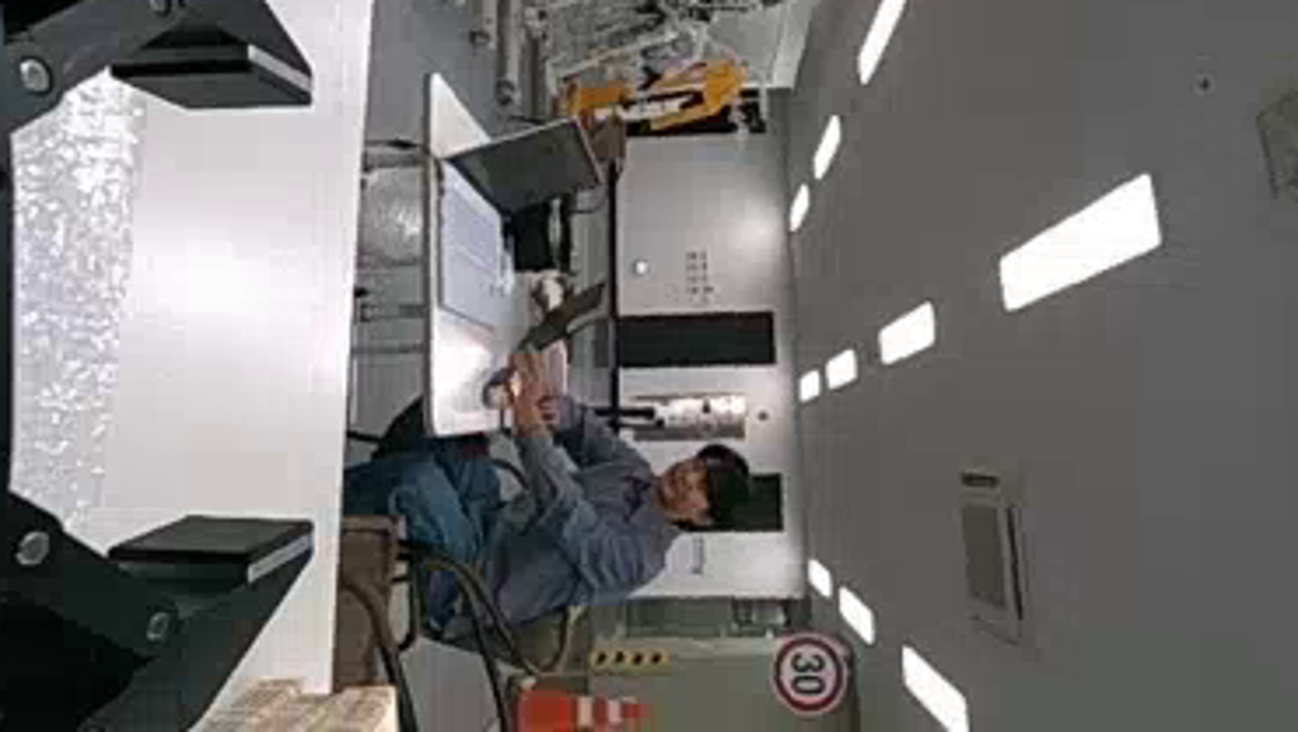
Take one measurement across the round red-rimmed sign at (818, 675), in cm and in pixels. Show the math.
True span ~ 44.1 cm
Opposite edges: (774, 675), (848, 675)
Apparent span = 848 - 774 = 74 px
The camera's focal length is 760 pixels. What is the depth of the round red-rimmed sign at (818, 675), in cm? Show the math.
Distance from the camera = focal length * true span / apparent span = 760 * 44.1 / 74 = 452.9 cm
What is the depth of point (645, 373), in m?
9.954
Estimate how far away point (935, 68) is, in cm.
479.9
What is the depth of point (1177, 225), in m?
2.470
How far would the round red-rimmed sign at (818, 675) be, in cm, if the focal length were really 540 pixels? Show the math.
Distance from the camera = focal length * true span / apparent span = 540 * 44.1 / 74 = 321.8 cm
